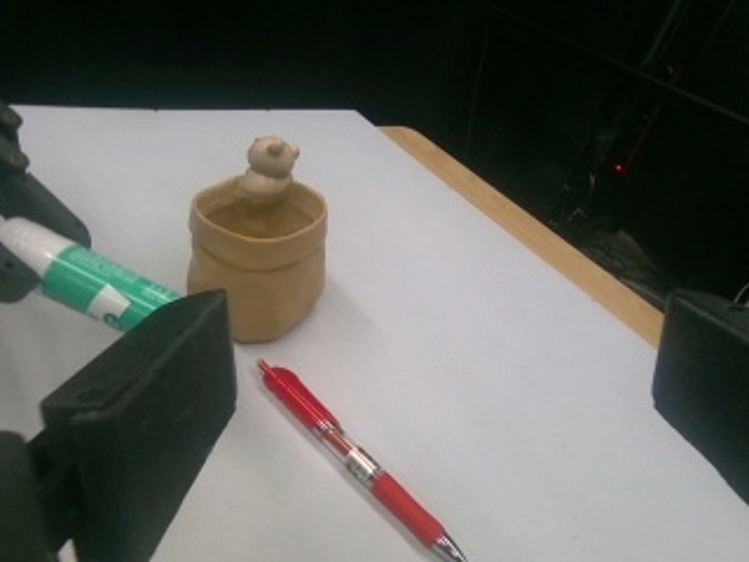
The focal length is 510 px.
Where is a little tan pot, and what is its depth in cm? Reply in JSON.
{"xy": [258, 251], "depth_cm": 26.1}
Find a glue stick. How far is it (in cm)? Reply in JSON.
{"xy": [90, 284], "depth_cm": 20.8}
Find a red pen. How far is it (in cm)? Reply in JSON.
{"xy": [282, 380], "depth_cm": 27.7}
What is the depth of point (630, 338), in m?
0.416
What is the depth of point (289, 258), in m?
0.275
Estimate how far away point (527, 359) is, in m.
0.361
